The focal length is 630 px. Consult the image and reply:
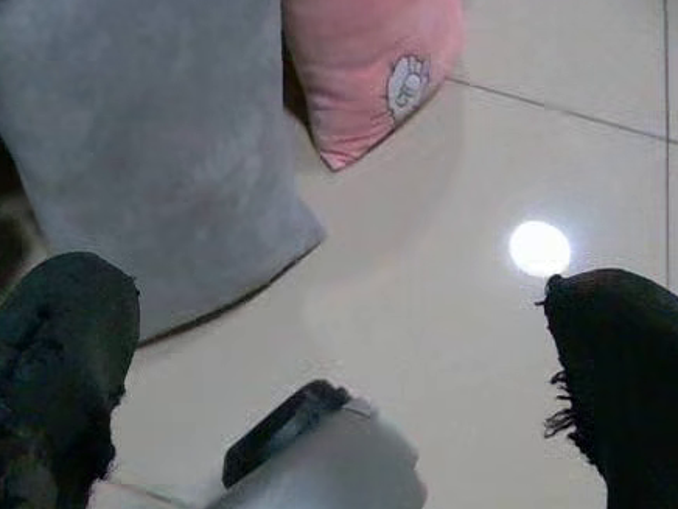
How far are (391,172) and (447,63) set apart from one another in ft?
0.471

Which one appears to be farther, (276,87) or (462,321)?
(462,321)

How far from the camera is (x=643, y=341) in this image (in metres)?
0.080

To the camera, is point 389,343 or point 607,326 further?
point 389,343

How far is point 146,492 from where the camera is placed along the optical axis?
0.574m

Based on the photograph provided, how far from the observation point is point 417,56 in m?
0.680

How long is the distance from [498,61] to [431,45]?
18.7 centimetres

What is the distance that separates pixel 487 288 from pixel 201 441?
0.336 meters

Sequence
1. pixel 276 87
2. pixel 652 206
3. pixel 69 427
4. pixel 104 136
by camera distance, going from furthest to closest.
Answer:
pixel 652 206 → pixel 276 87 → pixel 104 136 → pixel 69 427

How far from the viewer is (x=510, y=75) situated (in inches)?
32.95

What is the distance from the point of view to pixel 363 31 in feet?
1.994

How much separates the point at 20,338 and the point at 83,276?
0.017 m

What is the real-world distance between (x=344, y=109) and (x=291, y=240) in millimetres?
153

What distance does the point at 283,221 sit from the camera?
1.977 ft

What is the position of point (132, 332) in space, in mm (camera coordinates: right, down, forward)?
(-32, 12, 97)

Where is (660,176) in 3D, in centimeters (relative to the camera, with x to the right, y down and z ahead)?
(38.8, -9.5, 80.3)

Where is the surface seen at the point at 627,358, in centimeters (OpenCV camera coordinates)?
(3.6, 1.3, 8.3)

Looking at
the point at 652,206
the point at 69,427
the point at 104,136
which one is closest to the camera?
the point at 69,427

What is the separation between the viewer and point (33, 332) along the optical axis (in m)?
0.071

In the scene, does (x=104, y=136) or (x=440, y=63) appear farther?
(x=440, y=63)

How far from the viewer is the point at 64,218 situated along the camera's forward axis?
1.488 ft

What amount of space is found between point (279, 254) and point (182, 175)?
17.6cm

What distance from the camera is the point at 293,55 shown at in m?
0.639
